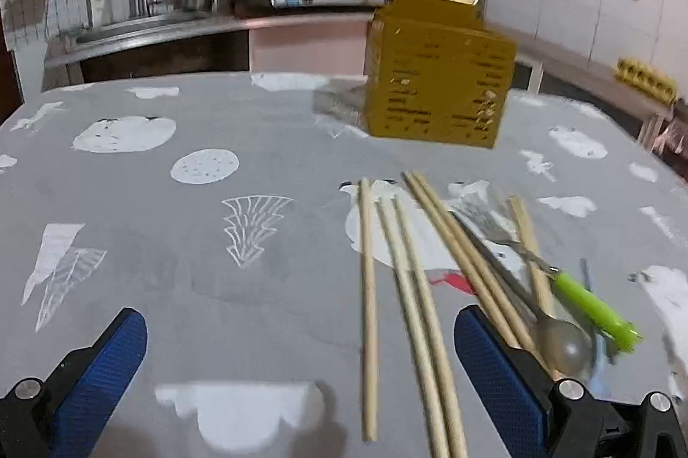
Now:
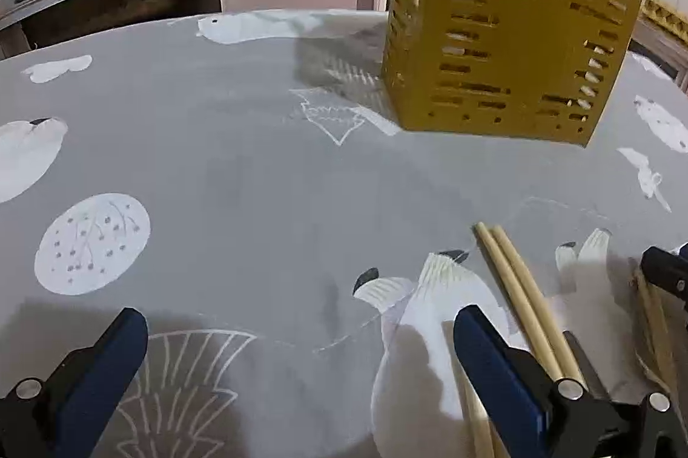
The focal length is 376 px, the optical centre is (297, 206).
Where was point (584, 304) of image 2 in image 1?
[464, 205]
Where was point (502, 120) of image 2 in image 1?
[428, 131]
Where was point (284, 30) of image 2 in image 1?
[307, 85]
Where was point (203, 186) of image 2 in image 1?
[264, 150]
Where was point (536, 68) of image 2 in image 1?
[446, 99]
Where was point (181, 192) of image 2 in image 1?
[253, 152]
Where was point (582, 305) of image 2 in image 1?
[464, 206]
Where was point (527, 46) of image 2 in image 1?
[439, 86]
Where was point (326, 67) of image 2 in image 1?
[330, 106]
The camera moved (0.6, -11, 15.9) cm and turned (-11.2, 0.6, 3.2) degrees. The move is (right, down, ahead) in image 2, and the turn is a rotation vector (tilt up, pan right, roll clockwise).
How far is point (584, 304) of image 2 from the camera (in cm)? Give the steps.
Match in image 1: (464, 205)
Lens distortion: too large to triangulate
Depth ≈ 12.9 cm
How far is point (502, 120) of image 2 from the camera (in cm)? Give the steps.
Match in image 1: (428, 131)
Lens distortion: too large to triangulate
Depth ≈ 20.3 cm
